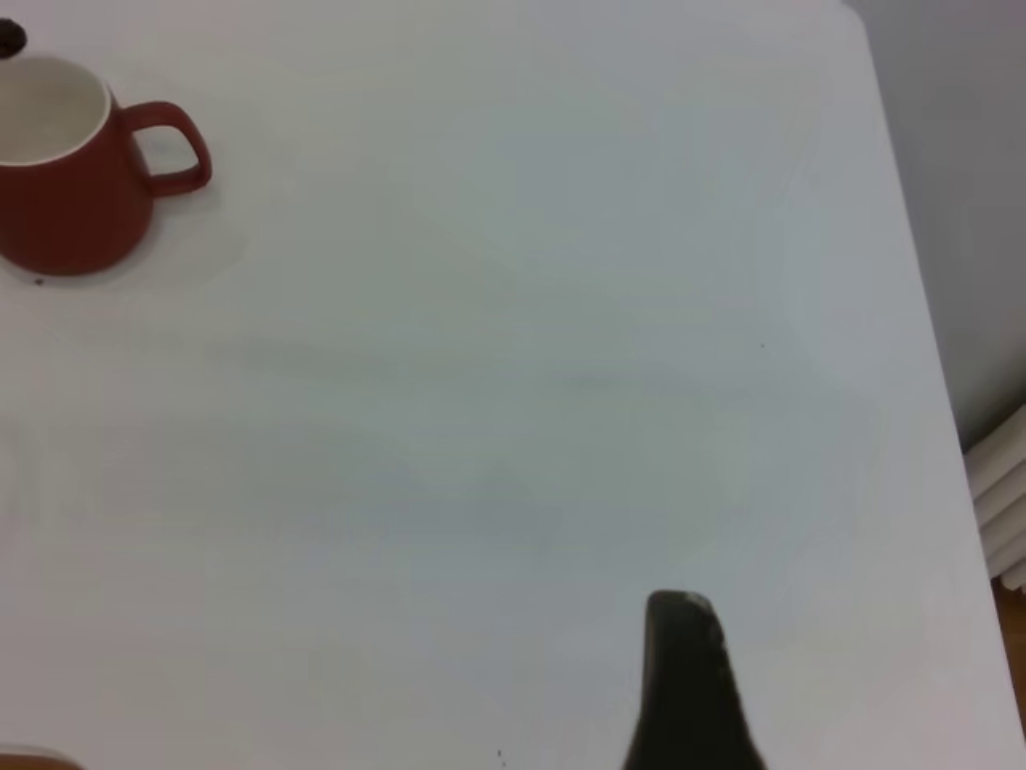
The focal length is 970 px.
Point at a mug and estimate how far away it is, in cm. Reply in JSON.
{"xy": [72, 170], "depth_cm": 47.6}
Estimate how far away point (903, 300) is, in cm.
59.1
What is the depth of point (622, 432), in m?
0.528
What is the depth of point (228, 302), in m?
0.546
